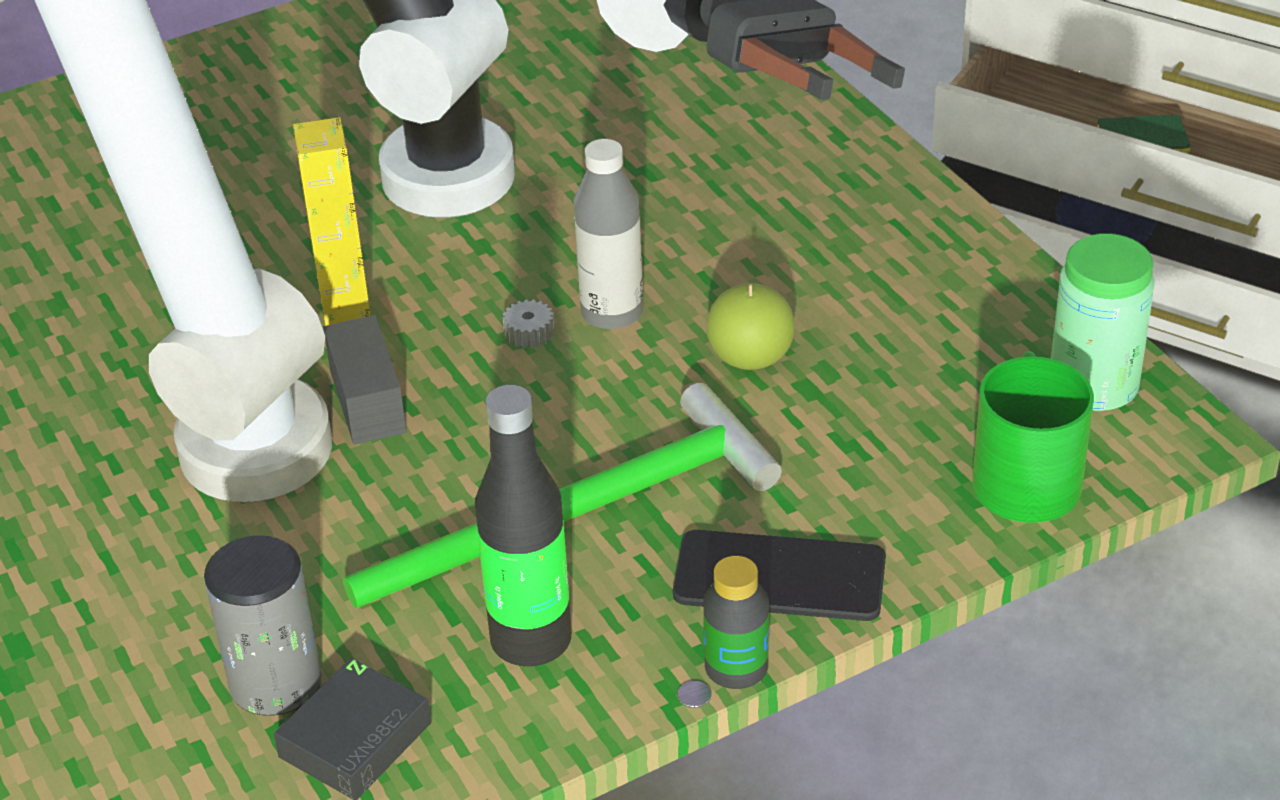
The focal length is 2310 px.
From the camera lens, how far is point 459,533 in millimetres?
1733

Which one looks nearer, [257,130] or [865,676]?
[257,130]

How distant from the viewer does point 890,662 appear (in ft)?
8.311

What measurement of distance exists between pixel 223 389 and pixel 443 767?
13.32 inches

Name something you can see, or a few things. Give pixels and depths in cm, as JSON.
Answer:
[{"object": "bottle", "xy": [608, 240], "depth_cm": 188.2}, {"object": "coin", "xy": [694, 694], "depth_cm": 163.9}]

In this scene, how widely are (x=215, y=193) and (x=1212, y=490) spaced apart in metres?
0.791

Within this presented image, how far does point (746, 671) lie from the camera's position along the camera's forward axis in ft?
5.356

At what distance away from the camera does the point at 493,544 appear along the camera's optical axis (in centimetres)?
159.0

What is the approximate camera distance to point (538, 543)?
158.7cm

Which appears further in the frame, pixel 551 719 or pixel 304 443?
pixel 304 443

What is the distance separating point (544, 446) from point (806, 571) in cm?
25.1

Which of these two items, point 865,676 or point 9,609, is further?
point 865,676

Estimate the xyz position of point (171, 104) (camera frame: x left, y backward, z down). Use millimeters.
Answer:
(332, -1638, -209)

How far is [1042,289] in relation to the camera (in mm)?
1965

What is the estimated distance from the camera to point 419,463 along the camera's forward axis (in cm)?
182.9

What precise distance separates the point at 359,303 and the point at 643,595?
1.300 ft

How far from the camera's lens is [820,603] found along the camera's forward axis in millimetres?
1692

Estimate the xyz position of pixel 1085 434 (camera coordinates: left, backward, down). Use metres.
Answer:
(-0.332, -1.722, 0.026)
